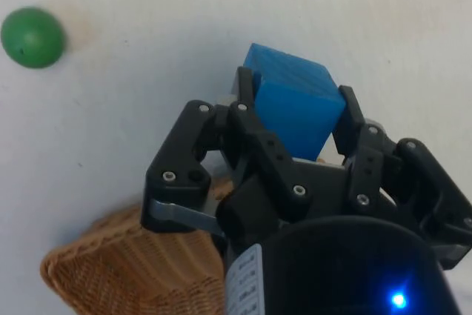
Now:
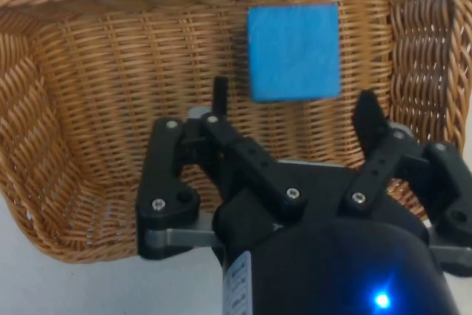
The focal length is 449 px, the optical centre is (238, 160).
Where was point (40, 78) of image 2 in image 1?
[99, 259]
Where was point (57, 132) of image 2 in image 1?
[117, 282]
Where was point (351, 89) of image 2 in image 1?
hidden
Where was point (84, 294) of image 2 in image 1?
out of view
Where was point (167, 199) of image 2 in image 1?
moved
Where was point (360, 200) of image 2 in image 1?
moved
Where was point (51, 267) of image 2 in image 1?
out of view
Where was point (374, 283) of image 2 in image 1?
on the gripper
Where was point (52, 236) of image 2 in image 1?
out of view
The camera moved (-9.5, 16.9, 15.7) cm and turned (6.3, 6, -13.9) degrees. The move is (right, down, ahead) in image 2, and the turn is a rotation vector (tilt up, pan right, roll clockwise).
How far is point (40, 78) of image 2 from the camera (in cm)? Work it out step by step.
In image 1: (99, 259)
Lens distortion: small
Without the rotation = (99, 259) rotated by (-6.3, -6, 13.9) degrees = (14, 272)
Shift in y = 272 - 78 = 194 px
Pixels from centre = 272 - 160 = 112 px
Depth = (focal length * move down - pixels from centre * move ahead) / shift = (449 * 16.9 - 112 * 15.7) / 194 = (7588.1 - 1758.4) / 194 = 5829.7 / 194 = 30.1 cm
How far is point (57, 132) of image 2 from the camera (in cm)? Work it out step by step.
In image 1: (117, 282)
Lens distortion: small
Without the rotation = (117, 282) rotated by (-6.3, -6, 13.9) degrees = (26, 301)
Shift in y = 301 - 132 = 169 px
Pixels from centre = 301 - 160 = 141 px
Depth = (focal length * move down - pixels from centre * move ahead) / shift = (449 * 16.9 - 141 * 15.7) / 169 = (7588.1 - 2213.7) / 169 = 5374.4 / 169 = 31.8 cm
